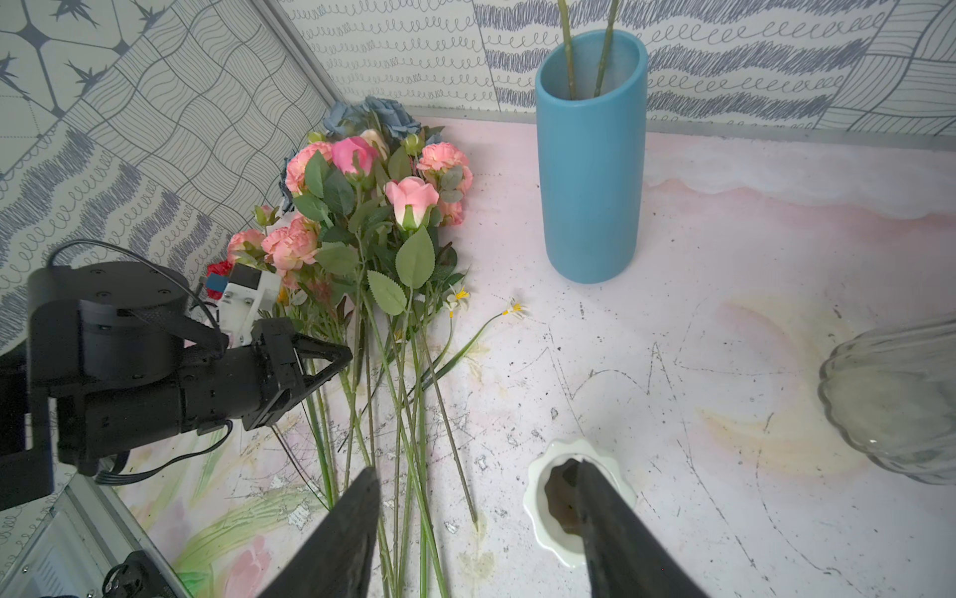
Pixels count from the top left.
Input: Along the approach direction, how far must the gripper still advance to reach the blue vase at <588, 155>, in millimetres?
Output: Approximately 190 millimetres.
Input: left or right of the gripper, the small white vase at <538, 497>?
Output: Right.
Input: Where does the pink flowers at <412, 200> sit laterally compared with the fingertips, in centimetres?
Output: Left 7.4 centimetres.
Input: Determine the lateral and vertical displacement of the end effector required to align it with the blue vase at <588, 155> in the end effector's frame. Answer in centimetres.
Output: Right 7.9 centimetres, up 6.3 centimetres.
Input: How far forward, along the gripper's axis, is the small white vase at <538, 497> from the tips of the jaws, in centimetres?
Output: Approximately 4.5 centimetres.
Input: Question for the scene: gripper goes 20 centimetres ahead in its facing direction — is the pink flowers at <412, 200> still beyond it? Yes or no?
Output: Yes.
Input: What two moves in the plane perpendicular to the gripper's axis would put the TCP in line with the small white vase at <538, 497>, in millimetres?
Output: Right 32 millimetres, down 72 millimetres.
